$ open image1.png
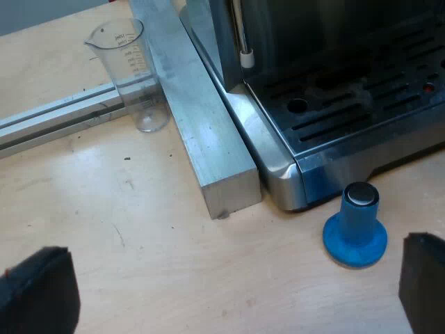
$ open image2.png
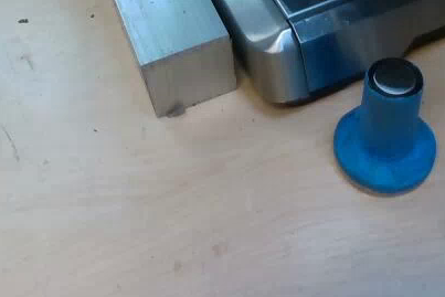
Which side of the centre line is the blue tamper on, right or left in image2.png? Right
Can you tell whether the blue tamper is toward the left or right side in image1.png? Right
